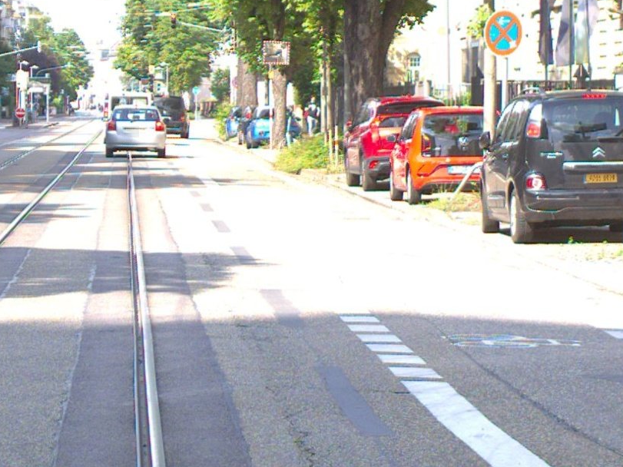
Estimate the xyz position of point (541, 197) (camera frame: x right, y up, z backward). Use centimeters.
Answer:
(246, 39, -2834)

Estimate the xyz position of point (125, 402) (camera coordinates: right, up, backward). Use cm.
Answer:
(-92, -83, -1297)

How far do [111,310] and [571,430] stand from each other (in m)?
6.26

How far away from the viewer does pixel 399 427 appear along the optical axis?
1229 cm

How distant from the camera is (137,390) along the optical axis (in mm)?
13490

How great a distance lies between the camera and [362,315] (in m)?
18.6

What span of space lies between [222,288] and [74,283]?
1198 millimetres

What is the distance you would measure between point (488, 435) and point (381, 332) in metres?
5.45

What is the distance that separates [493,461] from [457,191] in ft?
86.1

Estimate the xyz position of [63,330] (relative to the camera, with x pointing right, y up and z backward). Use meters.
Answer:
(-1.58, -0.62, -16.75)

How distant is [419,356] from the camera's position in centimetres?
1591

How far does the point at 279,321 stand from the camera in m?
18.1

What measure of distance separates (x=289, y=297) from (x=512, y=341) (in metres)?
3.38

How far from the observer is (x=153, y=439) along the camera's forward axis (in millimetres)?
11749

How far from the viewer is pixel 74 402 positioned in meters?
12.9

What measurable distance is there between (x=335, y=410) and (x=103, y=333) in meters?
3.91

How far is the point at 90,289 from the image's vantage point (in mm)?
20111

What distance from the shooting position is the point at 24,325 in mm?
17081
